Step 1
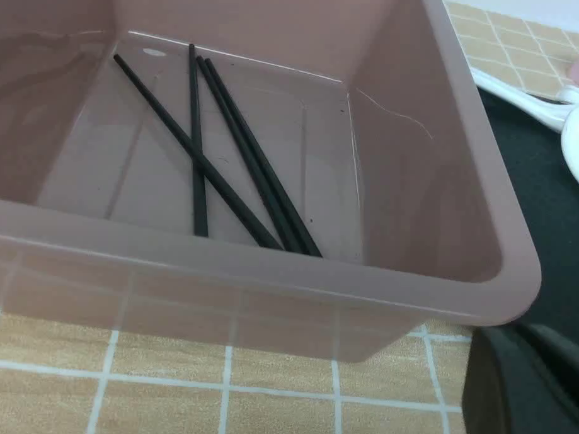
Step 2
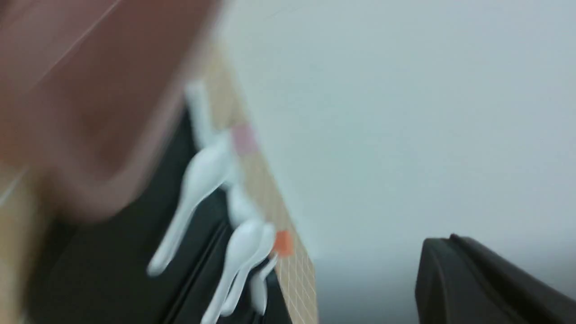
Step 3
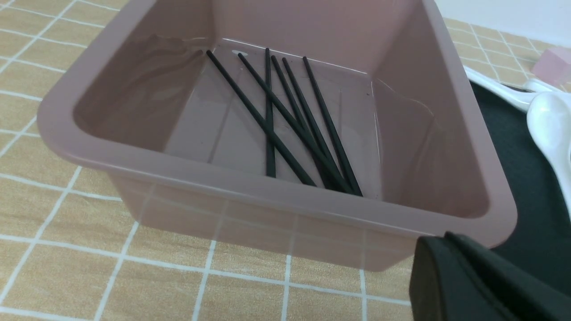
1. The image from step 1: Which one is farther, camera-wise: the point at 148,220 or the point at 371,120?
point at 371,120
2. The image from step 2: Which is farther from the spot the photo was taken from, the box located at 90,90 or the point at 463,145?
point at 463,145
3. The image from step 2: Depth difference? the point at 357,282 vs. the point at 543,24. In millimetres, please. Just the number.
377
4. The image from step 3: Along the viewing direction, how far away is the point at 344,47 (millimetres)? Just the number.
408
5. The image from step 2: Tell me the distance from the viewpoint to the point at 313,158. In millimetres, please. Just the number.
749
